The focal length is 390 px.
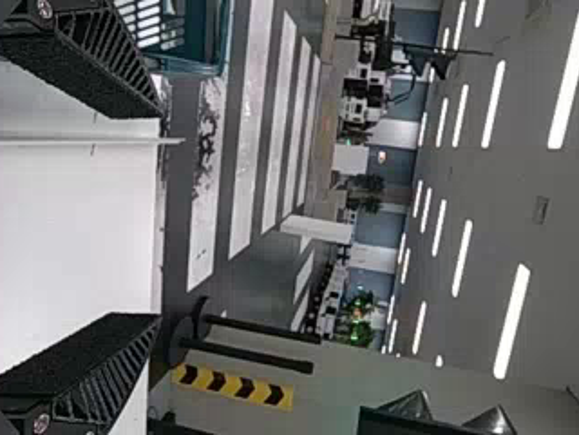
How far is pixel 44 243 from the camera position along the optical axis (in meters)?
0.416

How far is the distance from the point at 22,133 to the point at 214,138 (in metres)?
2.314

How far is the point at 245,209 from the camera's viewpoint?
3.506m

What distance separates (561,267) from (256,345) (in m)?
2.537

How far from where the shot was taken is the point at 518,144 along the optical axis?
180.03 inches

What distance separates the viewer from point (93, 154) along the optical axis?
1.530ft

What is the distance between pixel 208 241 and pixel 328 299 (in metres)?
7.877

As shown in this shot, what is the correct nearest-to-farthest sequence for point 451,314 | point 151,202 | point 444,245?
point 151,202 → point 451,314 → point 444,245

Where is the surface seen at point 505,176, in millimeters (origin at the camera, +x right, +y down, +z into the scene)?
(2709, -511, 4816)

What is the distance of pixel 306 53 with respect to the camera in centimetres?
498.3

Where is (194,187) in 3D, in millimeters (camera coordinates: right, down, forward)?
(-591, -187, 2470)

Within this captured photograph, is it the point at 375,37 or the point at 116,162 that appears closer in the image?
the point at 116,162

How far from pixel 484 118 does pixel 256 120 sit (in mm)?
4533

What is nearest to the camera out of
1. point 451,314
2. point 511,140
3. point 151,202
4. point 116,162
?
point 116,162

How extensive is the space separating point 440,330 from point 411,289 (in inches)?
146.14

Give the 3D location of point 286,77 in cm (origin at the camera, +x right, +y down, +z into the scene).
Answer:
(-2.7, -149.9, 418.1)

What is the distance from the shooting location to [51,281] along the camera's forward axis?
43.4cm

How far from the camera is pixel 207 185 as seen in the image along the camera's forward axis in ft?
8.688

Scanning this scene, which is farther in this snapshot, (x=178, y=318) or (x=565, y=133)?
(x=565, y=133)

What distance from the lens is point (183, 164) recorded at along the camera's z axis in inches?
89.87

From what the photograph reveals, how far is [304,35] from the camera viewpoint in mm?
4759

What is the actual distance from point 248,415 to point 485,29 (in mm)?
7449

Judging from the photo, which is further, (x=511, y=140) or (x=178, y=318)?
(x=511, y=140)
